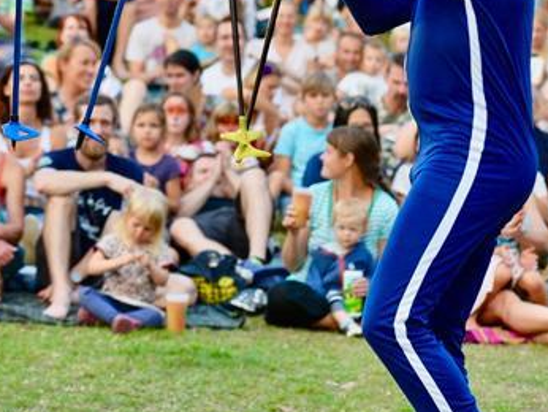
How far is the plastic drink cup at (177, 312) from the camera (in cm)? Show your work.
Endpoints: (178, 293), (174, 332)
Real size ≈ 20.2 cm
Apparent size = √((178 - 174)² + (332 - 293)²) = 39 px
Focal length ≈ 1720 px
Depth = focal length × real size / apparent size = 1720 × 20.2 / 39 = 890.9 cm
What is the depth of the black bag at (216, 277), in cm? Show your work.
Endpoints: (179, 271), (238, 271)
Real size ≈ 31.7 cm
Apparent size = 238 - 179 = 59 px
Depth = focal length × real size / apparent size = 1720 × 31.7 / 59 = 924.1 cm
